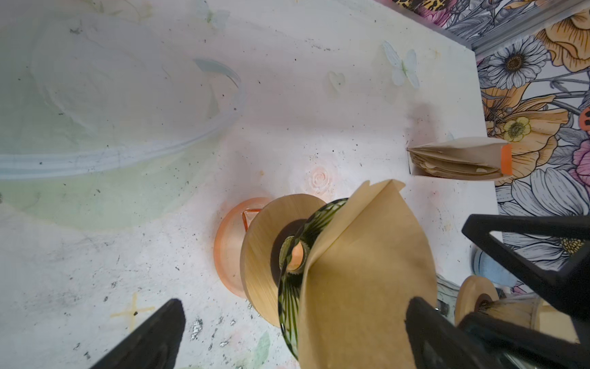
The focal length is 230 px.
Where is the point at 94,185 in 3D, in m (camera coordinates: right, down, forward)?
(-0.181, 0.001, 0.209)

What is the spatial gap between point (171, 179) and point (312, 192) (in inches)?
6.85

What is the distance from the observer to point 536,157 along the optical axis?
0.588 metres

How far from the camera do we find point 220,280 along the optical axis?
252 millimetres

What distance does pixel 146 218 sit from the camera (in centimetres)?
22.6

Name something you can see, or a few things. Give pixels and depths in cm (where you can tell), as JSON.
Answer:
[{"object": "brown paper coffee filter", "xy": [360, 286], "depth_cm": 15.2}, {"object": "wooden collar", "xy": [261, 253], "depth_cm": 17.2}, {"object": "dripper", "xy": [289, 296]}]

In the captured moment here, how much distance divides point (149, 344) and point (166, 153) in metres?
0.203

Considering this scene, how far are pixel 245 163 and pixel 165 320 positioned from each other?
8.23 inches

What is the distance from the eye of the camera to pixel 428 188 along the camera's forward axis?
45.8 cm

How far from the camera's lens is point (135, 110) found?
230 millimetres

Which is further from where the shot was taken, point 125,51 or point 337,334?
point 125,51

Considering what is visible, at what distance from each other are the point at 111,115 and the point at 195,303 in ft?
0.630

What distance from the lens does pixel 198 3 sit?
27.3cm

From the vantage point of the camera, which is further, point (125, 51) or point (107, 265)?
point (125, 51)

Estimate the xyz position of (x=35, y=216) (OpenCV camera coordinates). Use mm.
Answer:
(-212, 24, 190)

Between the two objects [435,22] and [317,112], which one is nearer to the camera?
[317,112]

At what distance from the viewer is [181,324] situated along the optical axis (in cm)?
9.4

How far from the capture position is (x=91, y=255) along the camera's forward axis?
204 mm
